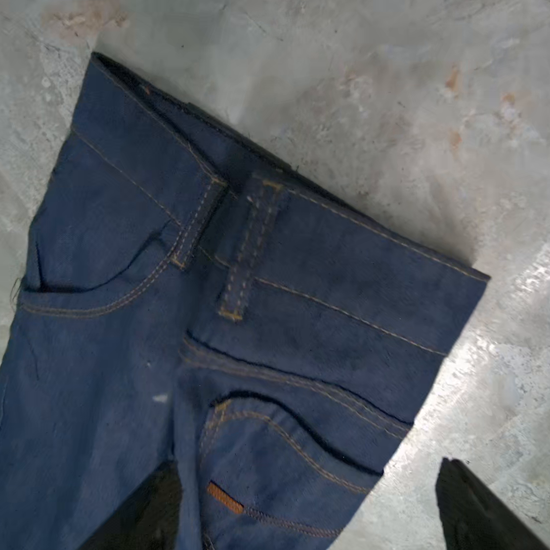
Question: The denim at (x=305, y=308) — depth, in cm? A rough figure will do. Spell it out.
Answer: Nineteen centimetres.

